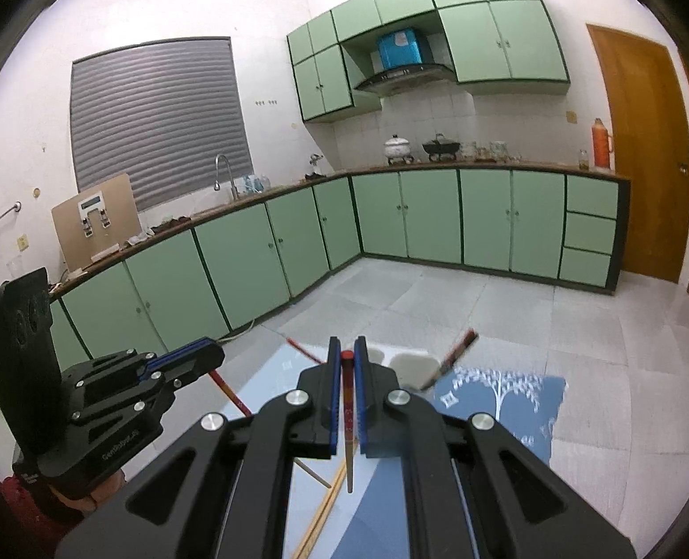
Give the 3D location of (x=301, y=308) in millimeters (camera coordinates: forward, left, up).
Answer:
(1845, 296, -199)

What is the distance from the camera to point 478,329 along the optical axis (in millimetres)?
1297

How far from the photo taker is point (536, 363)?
967mm

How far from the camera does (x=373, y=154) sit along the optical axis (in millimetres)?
2517

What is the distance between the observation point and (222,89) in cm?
167.0

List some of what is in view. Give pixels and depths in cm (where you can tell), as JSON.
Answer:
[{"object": "matching red chopstick", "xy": [347, 401]}, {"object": "white two-compartment holder", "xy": [412, 364], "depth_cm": 37.0}]

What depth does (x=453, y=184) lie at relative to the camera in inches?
64.96

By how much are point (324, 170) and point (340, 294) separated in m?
1.441

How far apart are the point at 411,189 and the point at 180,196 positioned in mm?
1715

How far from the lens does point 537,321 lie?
1.211 meters

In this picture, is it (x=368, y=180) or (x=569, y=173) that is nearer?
(x=569, y=173)

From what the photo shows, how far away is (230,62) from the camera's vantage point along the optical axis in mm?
1624

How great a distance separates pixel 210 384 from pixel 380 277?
1402 millimetres

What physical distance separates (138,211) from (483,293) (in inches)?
94.37

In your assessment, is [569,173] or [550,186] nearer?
[569,173]

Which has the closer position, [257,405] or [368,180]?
[257,405]

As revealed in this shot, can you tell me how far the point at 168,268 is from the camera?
1.246 metres

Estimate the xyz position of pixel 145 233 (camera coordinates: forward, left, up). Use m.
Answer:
(1.201, 1.107, 0.257)
